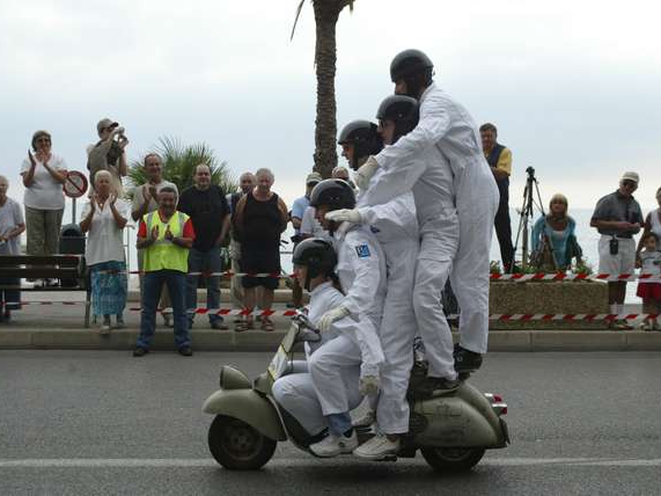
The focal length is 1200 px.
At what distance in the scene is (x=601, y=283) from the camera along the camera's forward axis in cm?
1341

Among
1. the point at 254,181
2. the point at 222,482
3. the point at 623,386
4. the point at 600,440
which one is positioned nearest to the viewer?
the point at 222,482

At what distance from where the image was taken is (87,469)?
641cm

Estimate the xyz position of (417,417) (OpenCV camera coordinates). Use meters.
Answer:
(0.45, 0.87, 6.17)

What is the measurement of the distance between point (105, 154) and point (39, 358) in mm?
3736

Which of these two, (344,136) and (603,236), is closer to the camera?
(344,136)

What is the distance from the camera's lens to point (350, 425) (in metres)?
6.21

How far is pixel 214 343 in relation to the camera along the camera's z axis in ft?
41.3

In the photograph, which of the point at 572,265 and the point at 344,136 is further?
the point at 572,265

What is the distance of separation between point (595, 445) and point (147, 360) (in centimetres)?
541

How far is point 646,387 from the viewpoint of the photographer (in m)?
9.76

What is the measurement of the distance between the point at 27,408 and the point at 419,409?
349 centimetres

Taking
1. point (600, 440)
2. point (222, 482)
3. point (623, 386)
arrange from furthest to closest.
point (623, 386)
point (600, 440)
point (222, 482)

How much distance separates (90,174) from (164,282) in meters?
3.03

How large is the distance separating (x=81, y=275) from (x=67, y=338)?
0.92 meters

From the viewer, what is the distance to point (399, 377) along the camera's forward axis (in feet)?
20.1

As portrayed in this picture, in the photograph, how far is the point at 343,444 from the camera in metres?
6.19

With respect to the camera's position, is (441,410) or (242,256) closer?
(441,410)

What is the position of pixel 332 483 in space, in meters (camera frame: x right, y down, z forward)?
(0.01, 1.21, 6.16)

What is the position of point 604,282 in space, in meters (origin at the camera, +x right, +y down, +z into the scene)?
(3.08, 0.38, 13.42)

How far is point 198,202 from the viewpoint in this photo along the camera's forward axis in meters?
13.0

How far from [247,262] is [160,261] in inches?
61.5

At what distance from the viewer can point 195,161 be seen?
2284 cm
